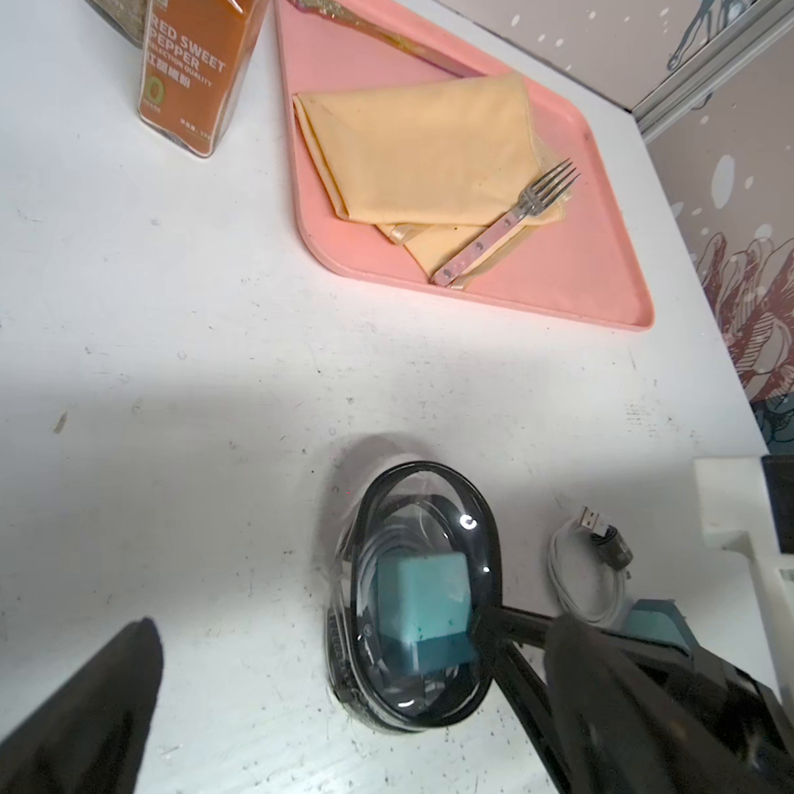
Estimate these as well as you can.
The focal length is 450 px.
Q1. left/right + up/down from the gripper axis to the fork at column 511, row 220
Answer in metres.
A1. 0.130 metres to the right, then 0.038 metres up

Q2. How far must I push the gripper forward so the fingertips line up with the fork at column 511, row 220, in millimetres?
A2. 319 millimetres

